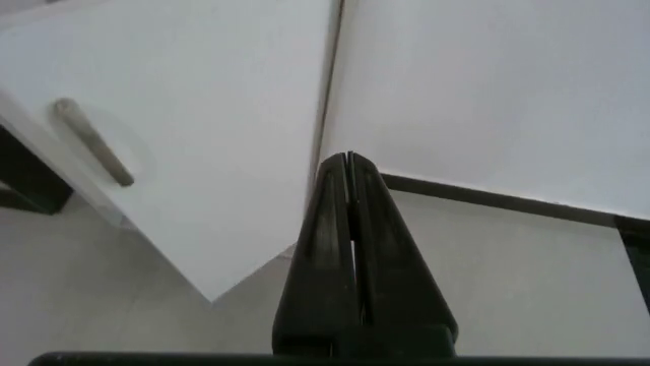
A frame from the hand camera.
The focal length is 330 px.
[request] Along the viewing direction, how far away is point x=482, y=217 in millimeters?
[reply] 1036
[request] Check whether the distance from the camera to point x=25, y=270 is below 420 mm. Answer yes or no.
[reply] no
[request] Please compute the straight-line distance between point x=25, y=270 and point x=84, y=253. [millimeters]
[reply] 153
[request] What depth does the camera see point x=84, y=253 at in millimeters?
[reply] 953
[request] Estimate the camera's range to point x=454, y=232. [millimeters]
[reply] 1012
